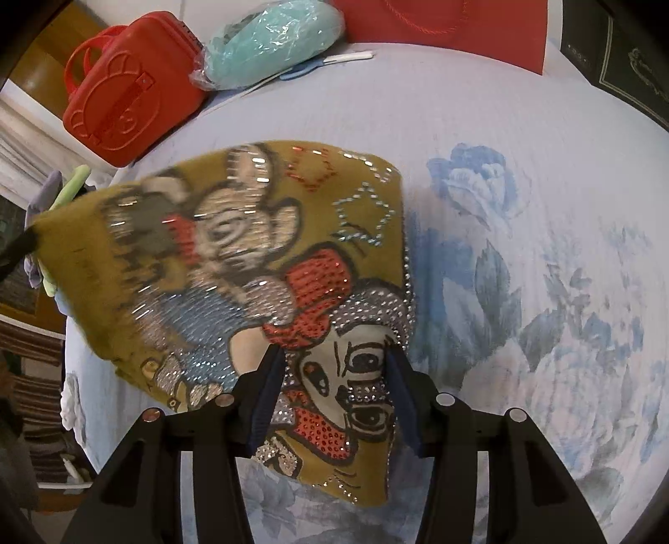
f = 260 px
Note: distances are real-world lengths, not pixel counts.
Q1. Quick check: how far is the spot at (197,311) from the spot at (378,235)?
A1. 11.2 cm

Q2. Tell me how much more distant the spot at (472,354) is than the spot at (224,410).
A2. 4.7 cm

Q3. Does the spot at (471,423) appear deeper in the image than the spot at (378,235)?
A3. No

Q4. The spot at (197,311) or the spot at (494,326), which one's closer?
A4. The spot at (494,326)

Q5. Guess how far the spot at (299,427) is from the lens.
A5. 11.1 cm

